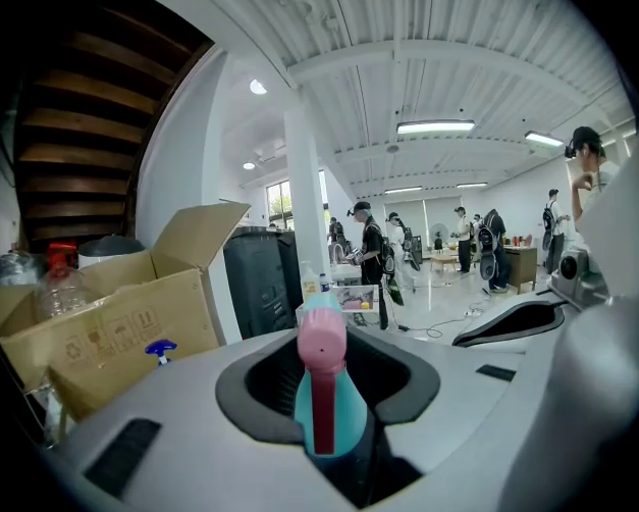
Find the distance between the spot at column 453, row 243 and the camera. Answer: Close to 421.2 cm.
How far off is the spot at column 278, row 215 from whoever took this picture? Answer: Somewhere near 434.7 cm.
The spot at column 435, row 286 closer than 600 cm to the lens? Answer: Yep.
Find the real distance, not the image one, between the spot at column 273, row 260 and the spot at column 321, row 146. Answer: Just about 198.3 cm.
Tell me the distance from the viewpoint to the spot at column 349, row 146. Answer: Its depth is about 247.0 cm.
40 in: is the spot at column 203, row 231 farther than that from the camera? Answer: Nope.
